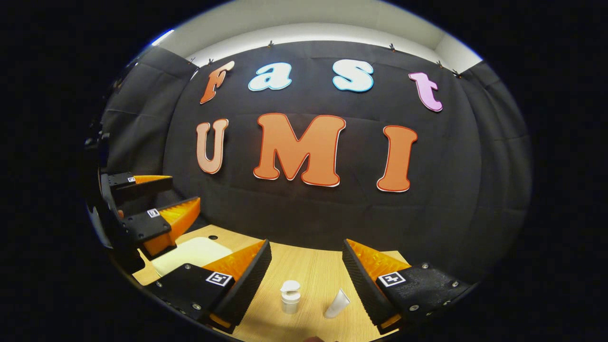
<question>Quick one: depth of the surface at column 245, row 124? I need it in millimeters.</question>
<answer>603</answer>
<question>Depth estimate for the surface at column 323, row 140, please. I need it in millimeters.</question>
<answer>553</answer>
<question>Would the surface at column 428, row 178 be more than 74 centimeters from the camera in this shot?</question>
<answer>no</answer>
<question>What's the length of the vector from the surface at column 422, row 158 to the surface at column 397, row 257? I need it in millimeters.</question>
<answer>530</answer>
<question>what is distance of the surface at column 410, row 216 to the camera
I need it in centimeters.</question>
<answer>54.1</answer>
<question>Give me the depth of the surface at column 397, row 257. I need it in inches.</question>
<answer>21.0</answer>
